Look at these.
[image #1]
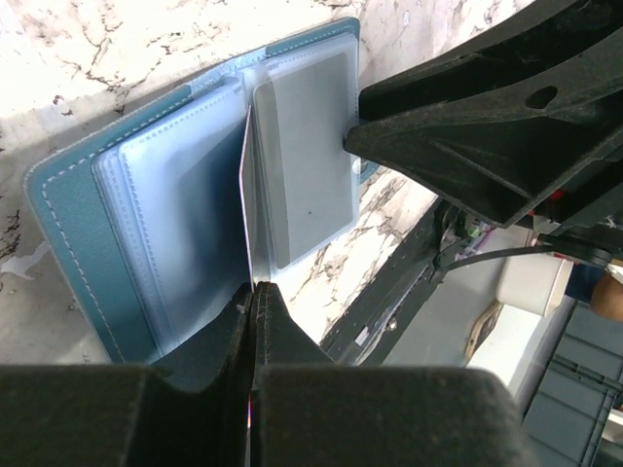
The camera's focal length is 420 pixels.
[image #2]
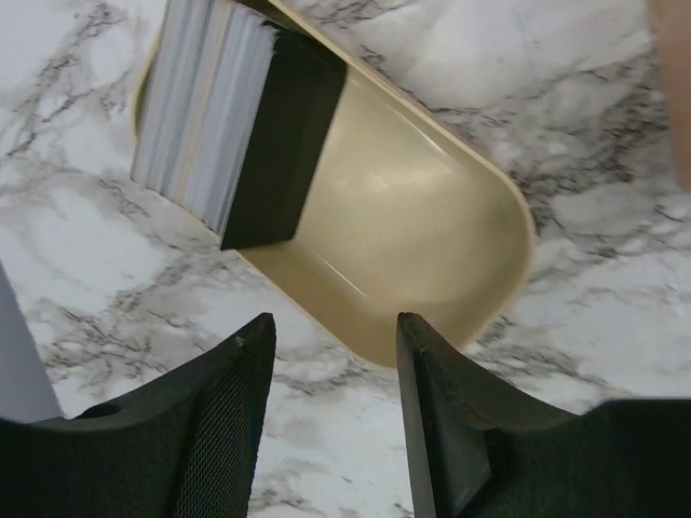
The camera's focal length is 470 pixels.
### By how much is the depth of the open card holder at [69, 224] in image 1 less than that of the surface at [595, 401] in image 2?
11.9 centimeters.

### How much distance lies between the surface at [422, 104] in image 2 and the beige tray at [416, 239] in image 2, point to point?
6.3 centimeters.

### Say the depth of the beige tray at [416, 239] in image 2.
22.8 centimeters.

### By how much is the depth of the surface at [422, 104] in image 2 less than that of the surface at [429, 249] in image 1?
18.5 centimeters.

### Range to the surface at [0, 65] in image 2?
29.6 centimeters.

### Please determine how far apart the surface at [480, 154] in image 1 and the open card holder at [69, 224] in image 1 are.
15.2 centimeters.

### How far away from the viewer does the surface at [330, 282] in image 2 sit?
24.1 centimeters.

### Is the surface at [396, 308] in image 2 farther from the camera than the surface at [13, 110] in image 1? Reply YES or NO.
YES.

